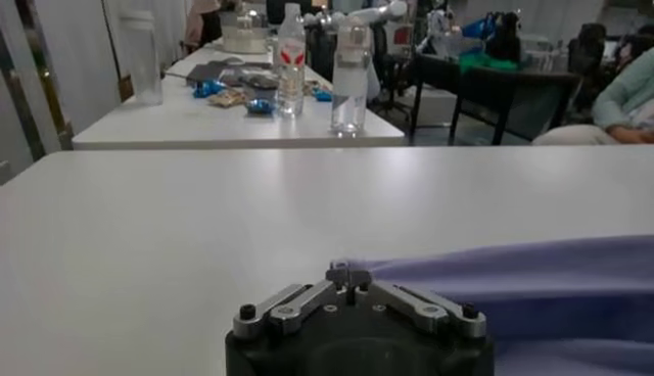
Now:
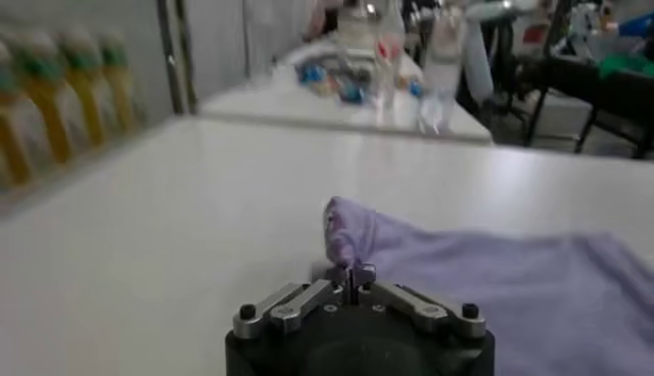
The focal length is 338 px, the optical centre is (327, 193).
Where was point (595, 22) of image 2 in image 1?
[446, 26]
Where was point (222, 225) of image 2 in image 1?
[149, 289]
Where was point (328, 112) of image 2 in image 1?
[236, 127]
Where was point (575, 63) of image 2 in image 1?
[440, 61]
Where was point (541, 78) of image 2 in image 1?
[415, 75]
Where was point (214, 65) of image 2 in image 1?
[77, 80]
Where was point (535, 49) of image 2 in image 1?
[405, 49]
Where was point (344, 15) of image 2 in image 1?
[228, 20]
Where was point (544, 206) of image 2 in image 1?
[472, 201]
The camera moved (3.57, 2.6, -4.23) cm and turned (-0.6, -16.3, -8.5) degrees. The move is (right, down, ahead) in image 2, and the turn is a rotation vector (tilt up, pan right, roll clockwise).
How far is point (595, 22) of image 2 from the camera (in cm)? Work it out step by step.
In image 1: (446, 26)
Lens distortion: small
Without the rotation = (446, 26) rotated by (0.6, 16.3, 8.5) degrees = (601, 23)
Disparity in x = 601 - 595 = 6 px, too small to triangulate
Depth by eye ≈ 467.8 cm
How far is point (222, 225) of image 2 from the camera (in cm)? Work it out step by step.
In image 1: (149, 289)
Lens distortion: small
Without the rotation = (149, 289) rotated by (0.6, 16.3, 8.5) degrees = (248, 258)
Disparity in y = 258 - 225 = 33 px
Pixels from centre = 258 - 193 = 65 px
Depth = (focal length × move down - pixels from centre × move ahead) / disparity = (338 × 2.6 - 65 × (-4.23)) / 33 = (878.8 - (-274.95)) / 33 = 1153.75 / 33 = 35.0 cm
